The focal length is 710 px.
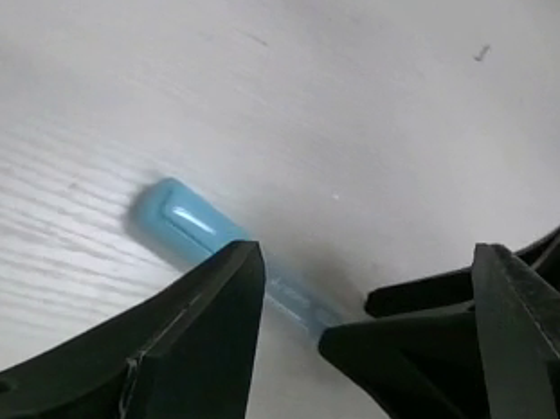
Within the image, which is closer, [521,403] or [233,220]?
[521,403]

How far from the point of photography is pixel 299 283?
0.32 metres

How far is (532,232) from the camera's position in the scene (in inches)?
16.78

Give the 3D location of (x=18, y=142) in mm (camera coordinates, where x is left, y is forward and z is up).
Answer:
(91, 265, 24)

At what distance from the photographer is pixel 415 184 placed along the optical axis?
0.38 meters

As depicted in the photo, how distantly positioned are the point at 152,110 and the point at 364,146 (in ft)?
0.37

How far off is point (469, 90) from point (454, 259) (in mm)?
111

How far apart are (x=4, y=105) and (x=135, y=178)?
53 mm

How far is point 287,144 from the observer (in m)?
0.33

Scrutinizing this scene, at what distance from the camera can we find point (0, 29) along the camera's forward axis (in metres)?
0.27

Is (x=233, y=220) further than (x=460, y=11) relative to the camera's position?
No

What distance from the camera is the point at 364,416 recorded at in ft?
1.06

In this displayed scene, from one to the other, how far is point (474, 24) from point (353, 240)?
0.19m

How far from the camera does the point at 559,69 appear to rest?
0.49m

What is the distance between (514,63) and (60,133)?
308 millimetres

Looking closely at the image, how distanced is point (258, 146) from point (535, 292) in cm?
22.6

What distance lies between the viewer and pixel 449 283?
1.018 feet

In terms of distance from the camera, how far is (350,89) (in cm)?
36.4

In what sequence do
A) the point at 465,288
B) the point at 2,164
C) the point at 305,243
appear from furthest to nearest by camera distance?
1. the point at 305,243
2. the point at 465,288
3. the point at 2,164

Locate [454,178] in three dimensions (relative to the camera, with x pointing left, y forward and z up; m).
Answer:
(-0.100, 0.395, 0.017)

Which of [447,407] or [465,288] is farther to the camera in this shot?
[465,288]

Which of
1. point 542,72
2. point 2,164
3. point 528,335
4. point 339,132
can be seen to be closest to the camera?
point 528,335

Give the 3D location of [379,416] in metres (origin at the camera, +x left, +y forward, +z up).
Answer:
(-0.046, 0.328, -0.096)
